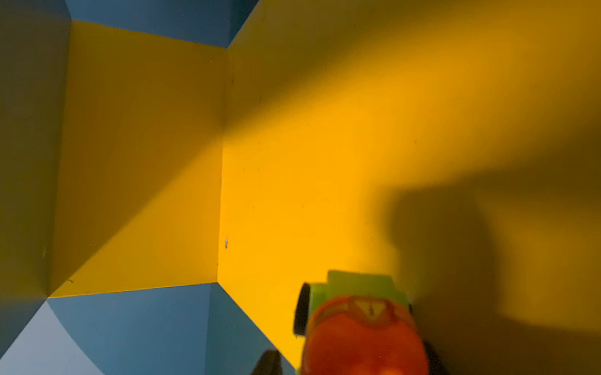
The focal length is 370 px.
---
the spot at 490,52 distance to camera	7.6 cm.
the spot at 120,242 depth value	31.5 cm.
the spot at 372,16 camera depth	11.8 cm.
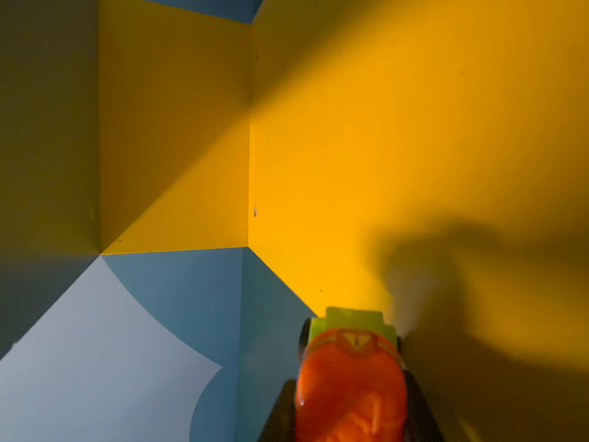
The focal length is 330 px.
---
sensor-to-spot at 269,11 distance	25.2 cm.
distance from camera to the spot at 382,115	10.3 cm.
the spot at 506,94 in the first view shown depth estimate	7.3 cm.
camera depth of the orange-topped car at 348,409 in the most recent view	6.9 cm.
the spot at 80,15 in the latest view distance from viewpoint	23.1 cm.
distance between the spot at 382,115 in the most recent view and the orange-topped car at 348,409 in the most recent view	7.9 cm.
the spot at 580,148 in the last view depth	4.9 cm.
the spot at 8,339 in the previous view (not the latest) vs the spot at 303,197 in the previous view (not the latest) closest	The spot at 303,197 in the previous view (not the latest).
